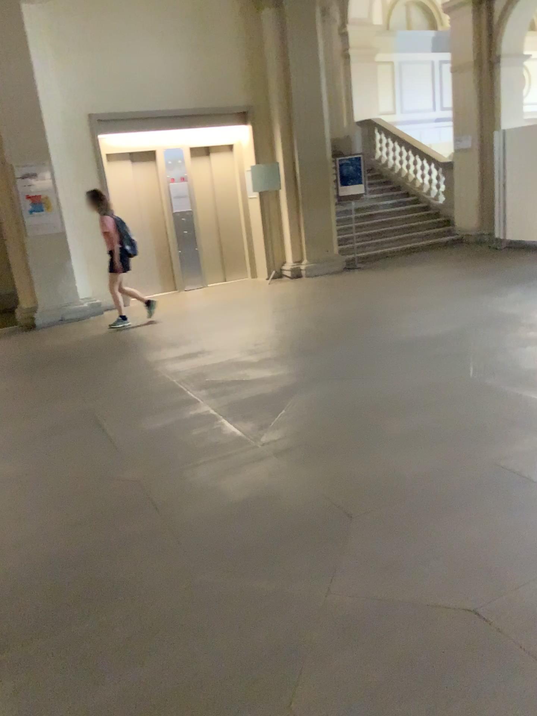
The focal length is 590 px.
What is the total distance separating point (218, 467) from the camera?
3311 millimetres

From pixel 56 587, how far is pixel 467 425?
2.36m

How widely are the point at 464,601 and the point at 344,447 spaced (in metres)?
1.36

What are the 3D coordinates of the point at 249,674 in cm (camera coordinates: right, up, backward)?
(-6, -102, -186)

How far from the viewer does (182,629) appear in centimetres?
209

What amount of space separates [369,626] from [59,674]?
104 cm

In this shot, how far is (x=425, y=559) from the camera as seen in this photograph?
2324 mm

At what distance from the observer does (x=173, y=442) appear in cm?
371

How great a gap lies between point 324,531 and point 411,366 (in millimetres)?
2242

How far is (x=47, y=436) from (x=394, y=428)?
2.31m

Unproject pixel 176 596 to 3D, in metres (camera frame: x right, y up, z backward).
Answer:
(-0.35, -0.94, -2.28)

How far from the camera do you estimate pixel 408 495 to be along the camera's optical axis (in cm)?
280

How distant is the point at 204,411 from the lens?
416cm

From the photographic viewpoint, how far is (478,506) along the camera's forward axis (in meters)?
2.64

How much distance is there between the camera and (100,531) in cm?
279

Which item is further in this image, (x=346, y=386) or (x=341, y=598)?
(x=346, y=386)

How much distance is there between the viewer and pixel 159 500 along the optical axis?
3.01 metres

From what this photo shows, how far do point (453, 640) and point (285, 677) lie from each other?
0.55 meters

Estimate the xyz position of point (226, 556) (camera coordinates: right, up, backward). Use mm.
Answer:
(-170, -864, -2482)
